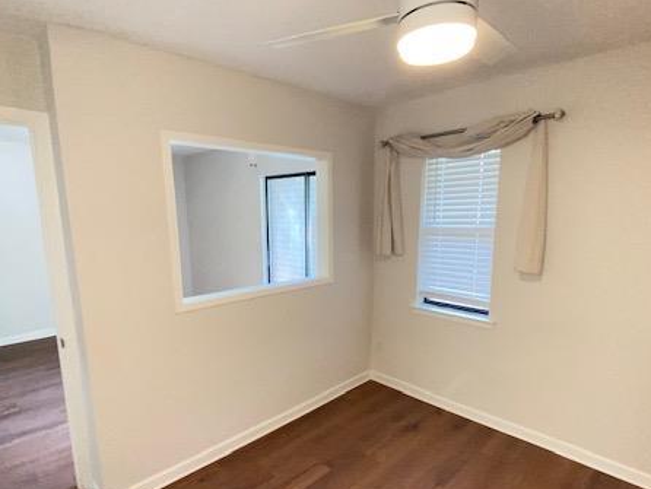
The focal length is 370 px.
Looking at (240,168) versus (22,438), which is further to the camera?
(240,168)

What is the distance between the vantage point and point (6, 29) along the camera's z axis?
164cm

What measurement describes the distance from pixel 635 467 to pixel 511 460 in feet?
2.10

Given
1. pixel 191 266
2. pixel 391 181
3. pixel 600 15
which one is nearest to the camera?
pixel 600 15

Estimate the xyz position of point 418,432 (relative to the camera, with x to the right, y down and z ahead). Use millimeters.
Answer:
(661, 1355, 2540)

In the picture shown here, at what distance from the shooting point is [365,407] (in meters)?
2.89

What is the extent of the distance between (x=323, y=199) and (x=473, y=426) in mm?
2030

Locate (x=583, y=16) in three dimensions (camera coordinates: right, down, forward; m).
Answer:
(1.10, -0.96, 1.70)

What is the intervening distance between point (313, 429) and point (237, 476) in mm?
669

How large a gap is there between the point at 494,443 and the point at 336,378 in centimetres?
126

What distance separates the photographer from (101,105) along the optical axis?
1.74m

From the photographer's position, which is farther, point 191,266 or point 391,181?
point 191,266

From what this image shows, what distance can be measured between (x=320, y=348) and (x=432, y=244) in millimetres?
1221

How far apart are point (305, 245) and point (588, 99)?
261 cm

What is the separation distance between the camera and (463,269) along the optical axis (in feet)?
9.13

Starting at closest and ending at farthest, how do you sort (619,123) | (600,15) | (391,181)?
(600,15) < (619,123) < (391,181)

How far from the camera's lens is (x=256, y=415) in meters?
2.48

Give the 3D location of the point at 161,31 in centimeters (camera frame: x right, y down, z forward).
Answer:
(-75, -96, 174)

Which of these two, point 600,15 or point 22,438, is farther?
point 22,438

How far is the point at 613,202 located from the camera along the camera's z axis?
209cm

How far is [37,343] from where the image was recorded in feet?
14.4

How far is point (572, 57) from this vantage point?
7.12 feet

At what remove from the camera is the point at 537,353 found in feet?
7.86
